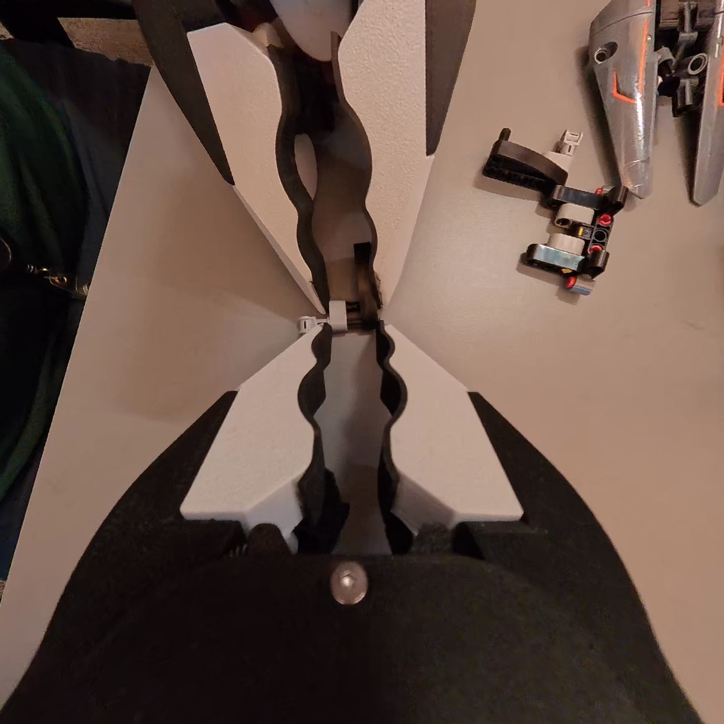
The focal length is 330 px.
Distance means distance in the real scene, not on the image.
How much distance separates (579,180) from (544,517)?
6.92 inches

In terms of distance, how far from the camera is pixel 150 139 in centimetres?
17.6

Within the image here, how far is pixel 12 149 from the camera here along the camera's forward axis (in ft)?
0.575

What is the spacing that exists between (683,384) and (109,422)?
270 mm

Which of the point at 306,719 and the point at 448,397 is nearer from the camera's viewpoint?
the point at 306,719

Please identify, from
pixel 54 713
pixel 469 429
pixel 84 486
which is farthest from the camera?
pixel 84 486

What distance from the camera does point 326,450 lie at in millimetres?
153

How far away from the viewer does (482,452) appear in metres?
0.076

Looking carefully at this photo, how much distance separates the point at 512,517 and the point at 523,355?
4.28 inches

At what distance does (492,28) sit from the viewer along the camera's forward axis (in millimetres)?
179

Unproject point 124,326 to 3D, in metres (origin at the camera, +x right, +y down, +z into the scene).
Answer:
(-0.122, -0.018, 0.163)

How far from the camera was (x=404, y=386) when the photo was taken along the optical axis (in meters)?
0.096

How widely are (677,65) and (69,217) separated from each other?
14.03 inches

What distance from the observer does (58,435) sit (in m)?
0.156

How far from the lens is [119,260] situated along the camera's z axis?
168 mm

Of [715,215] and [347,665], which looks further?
[715,215]

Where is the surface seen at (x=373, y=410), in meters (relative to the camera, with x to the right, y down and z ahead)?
(0.005, 0.023, 0.155)

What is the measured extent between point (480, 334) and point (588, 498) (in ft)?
0.280

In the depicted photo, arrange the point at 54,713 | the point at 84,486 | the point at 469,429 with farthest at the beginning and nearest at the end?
the point at 84,486, the point at 469,429, the point at 54,713

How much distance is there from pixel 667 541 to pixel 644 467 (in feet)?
0.101

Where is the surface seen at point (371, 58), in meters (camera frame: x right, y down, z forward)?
(0.003, -0.087, 0.092)

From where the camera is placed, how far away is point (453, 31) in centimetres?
8.8

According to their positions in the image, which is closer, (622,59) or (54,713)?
(54,713)
